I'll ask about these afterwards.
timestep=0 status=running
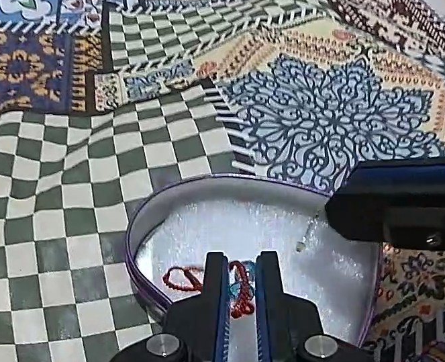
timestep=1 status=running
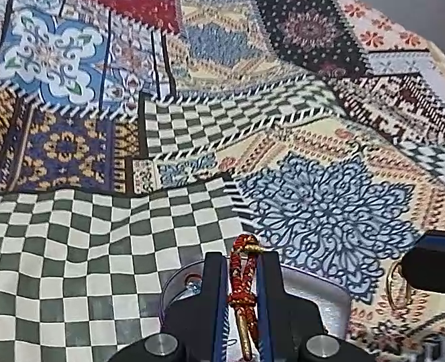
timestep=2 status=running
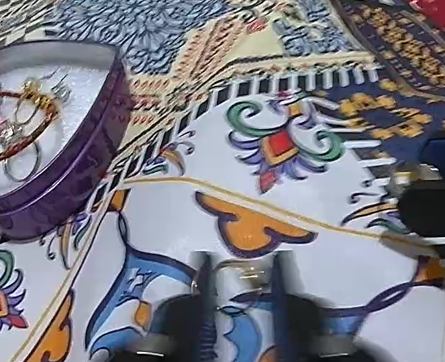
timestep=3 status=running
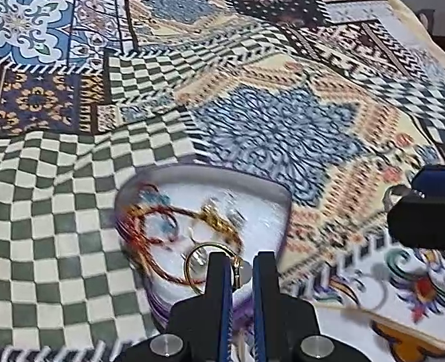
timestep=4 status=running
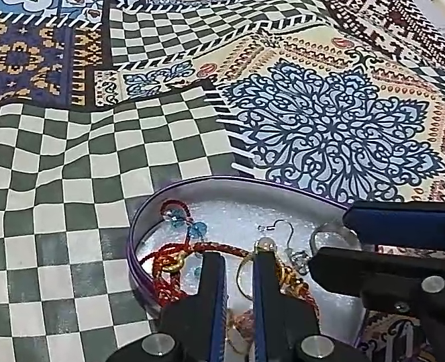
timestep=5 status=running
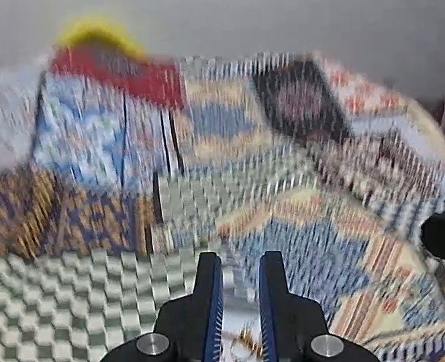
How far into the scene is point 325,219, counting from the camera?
16.8 inches.
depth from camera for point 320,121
28.4 inches.
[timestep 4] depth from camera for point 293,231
6.9 inches.
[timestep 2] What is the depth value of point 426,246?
5.1 inches.
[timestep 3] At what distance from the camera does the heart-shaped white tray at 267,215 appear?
9.2 inches.
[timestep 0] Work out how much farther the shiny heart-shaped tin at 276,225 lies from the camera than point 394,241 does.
2.4 inches.
